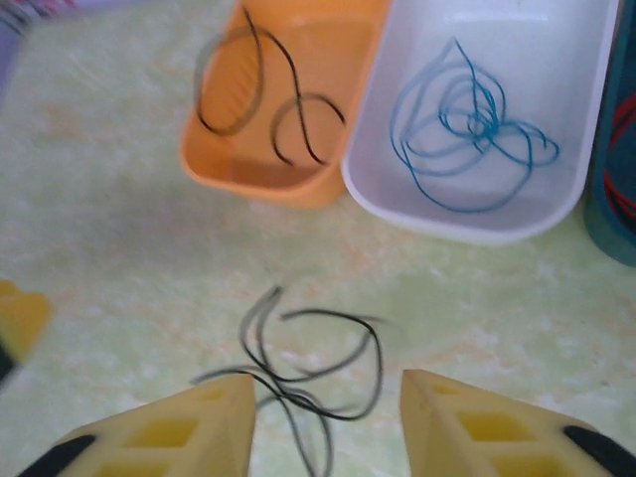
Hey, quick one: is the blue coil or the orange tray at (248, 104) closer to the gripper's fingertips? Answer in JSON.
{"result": "blue coil"}

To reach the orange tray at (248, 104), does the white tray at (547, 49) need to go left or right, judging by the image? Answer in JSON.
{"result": "left"}

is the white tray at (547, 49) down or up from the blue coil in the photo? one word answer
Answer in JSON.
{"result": "up"}

